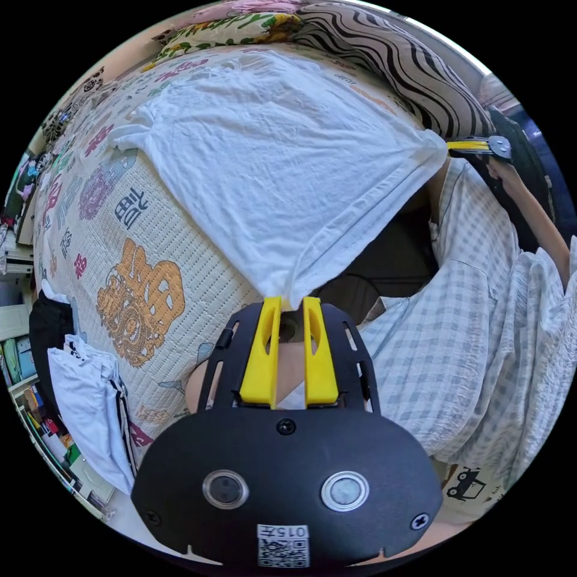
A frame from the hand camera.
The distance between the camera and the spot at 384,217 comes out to 10.4 inches.
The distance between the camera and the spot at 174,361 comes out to 7.8 inches.
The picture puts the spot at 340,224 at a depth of 9.6 inches.
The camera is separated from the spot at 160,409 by 7.9 inches.
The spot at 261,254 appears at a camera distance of 8.5 inches.
